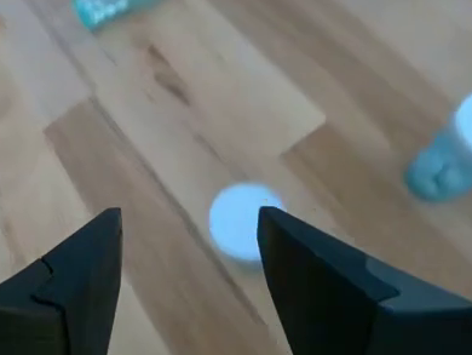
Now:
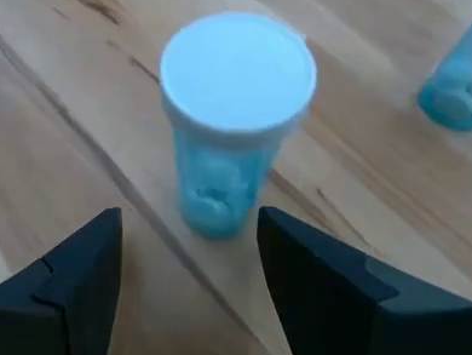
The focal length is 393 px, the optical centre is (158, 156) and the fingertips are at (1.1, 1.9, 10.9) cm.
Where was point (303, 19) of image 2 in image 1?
[325, 101]
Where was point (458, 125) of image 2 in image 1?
[430, 197]
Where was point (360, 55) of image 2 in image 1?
[365, 134]
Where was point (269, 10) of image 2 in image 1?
[300, 94]
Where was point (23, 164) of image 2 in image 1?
[130, 213]
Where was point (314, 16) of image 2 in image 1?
[334, 98]
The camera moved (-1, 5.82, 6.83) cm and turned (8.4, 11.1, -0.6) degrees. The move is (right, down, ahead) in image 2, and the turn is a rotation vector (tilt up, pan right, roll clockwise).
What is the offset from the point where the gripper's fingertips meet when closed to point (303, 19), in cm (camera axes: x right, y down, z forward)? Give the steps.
In image 1: (325, 101)
Lens distortion: small
Corrected for the turn = (325, 101) rotated by (-8.4, -11.1, 0.6) degrees = (240, 162)
Shift in y = 162 − 19 = 143 px
Pixels from centre = 162 − 156 = 6 px
Depth = (focal length × move down − pixels from centre × move ahead) / shift = (393 × 5.82 − 6 × 6.83) / 143 = (2287.26 − 40.98) / 143 = 2246.28 / 143 = 15.7 cm
Right of the camera = (x − centre x) × depth / focal length = (303 − 158) × 15.7 / 393 = 5.8 cm
Down from the camera = (y − centre y) × depth / focal length = (19 − 156) × 15.7 / 393 = -5.5 cm
From the fingertips = (right, down, depth) − fingertips = (5.8, -5.5, 15.7) − (1.1, 1.9, 10.9) = (4.7, -7.4, 4.8) cm
Between the fingers? no
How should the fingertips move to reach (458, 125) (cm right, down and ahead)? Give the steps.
In image 1: (430, 197)
Lens distortion: small
Corrected for the turn = (430, 197) rotated by (-8.4, -11.1, 0.6) degrees = (334, 252)
Shift in y = 252 − 125 = 127 px
Pixels from centre = 252 − 156 = 96 px
Depth = (focal length × move down − pixels from centre × move ahead) / shift = (393 × 5.82 − 96 × 6.83) / 127 = (2287.26 − 655.68) / 127 = 1631.58 / 127 = 12.8 cm
Right of the camera = (x − centre x) × depth / focal length = (458 − 158) × 12.8 / 393 = 9.8 cm
Down from the camera = (y − centre y) × depth / focal length = (125 − 156) × 12.8 / 393 = -1.0 cm
From the fingertips = (right, down, depth) − fingertips = (9.8, -1.0, 12.8) − (1.1, 1.9, 10.9) = (8.7, -2.9, 1.9) cm
Between the fingers? no
